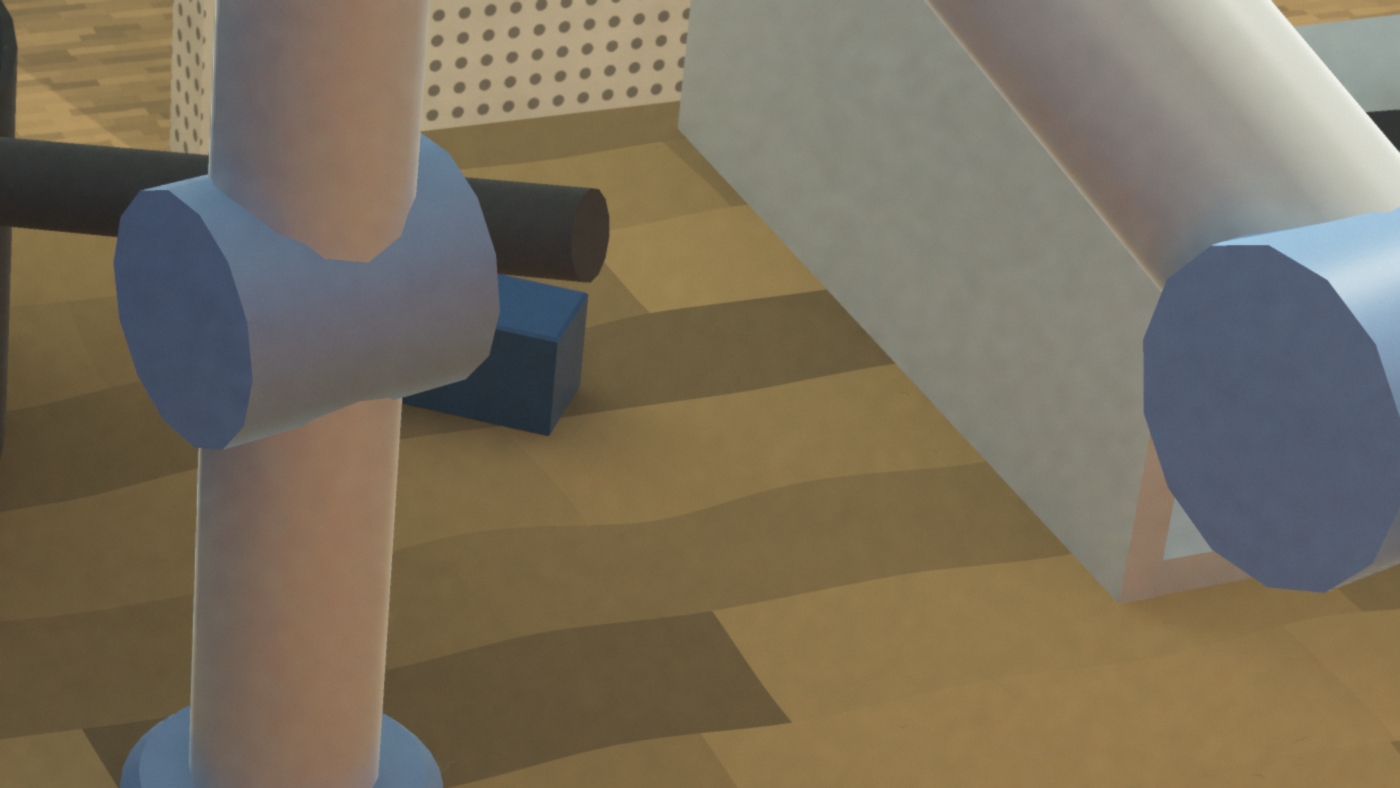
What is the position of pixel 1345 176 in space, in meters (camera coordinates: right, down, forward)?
(0.098, -0.033, 0.563)

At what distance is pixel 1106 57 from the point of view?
0.571 meters

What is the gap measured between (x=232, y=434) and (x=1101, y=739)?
27.9 cm

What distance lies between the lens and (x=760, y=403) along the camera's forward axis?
1.054 metres

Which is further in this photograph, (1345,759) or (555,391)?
(555,391)

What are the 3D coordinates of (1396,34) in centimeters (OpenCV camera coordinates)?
(24.2, -12.5, 128.9)

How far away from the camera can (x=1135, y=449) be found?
0.963 metres

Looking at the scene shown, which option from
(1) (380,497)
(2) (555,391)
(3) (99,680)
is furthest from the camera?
(2) (555,391)

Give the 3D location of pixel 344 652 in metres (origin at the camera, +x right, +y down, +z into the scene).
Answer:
(-0.076, 0.055, 0.790)

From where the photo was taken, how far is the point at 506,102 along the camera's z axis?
250.2 centimetres

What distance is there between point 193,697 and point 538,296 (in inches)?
9.74

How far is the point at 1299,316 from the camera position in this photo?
21.52 inches

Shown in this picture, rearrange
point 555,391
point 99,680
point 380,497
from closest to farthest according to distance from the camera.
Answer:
point 380,497 < point 99,680 < point 555,391

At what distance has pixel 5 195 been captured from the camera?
0.889 meters

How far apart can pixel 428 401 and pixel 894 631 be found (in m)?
0.156

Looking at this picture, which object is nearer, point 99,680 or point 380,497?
point 380,497

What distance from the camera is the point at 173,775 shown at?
0.821 meters

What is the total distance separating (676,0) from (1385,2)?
0.669 meters

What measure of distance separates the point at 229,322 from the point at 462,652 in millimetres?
220

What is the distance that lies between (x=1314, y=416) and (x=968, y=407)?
0.494m

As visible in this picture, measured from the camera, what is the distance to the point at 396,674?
923 mm

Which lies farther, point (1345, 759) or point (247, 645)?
point (1345, 759)

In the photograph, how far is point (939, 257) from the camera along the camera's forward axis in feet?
3.434
